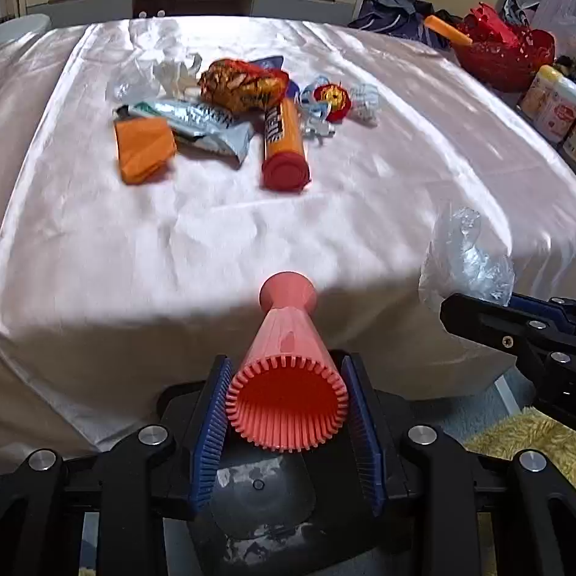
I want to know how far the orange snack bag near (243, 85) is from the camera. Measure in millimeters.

264

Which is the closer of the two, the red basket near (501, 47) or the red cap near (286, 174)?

red cap

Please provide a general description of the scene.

A table covered with a pale, shiny cloth has a group of wrappers, packets and a tube-shaped container near its far side. Dark robotic grippers are visible in the foreground, along with a pinkish-red flared object and a piece of clear plastic. Bottles and a red container filled with items can be seen at the upper right.

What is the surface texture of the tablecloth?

Smooth and shiny, with creases

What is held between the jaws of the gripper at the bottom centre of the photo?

The gripper is holding a pinkish-red, flared plastic object with a ridged rim.

